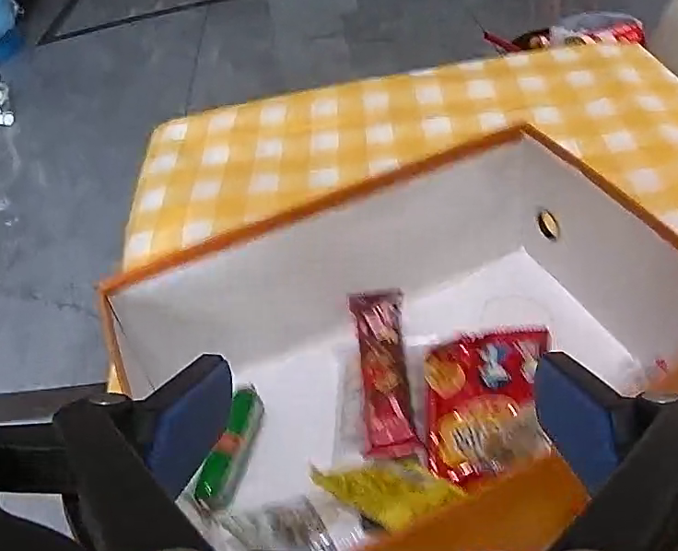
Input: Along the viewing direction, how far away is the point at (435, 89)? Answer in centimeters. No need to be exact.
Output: Approximately 70 centimeters.
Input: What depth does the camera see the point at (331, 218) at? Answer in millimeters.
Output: Approximately 415 millimeters.
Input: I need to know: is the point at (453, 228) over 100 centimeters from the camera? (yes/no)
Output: No.
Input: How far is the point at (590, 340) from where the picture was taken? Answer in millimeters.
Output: Approximately 435 millimeters.
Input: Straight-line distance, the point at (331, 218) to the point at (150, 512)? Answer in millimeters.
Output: Approximately 347 millimeters.
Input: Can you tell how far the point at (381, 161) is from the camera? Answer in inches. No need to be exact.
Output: Approximately 25 inches.
